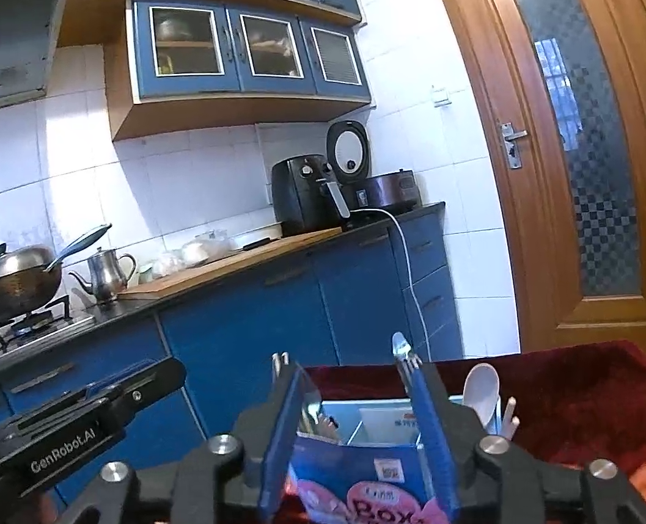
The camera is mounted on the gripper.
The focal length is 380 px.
[request] Estimate the extra distance from the camera to pixel (409, 43) compared with the box at pixel (373, 479). In cm, please. Digits only.
[reply] 119
[request] What's the depth to the white spoon at pixel (481, 390) in cm? Digits only.
[reply] 26
[request] Calculate the distance from the box at pixel (373, 479) to the white spoon at pixel (481, 390). In cm, please. Digits only.
[reply] 11
[request] What distance is pixel (455, 229) from the camera at in cm? Digits only.
[reply] 156
[request] Is pixel (405, 293) further away from the camera than pixel (398, 153)?
[reply] no
[request] Which object lies further away from the lens, pixel (475, 207) or pixel (104, 509)?
[reply] pixel (475, 207)
